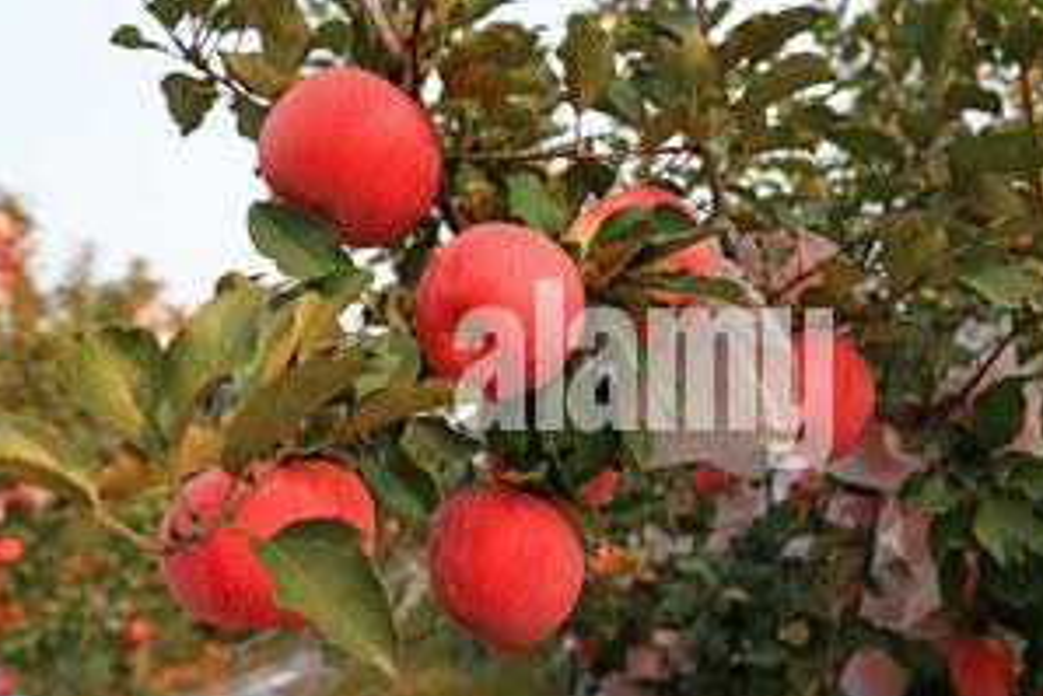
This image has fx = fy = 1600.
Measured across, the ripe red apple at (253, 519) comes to 8.4 centimeters.
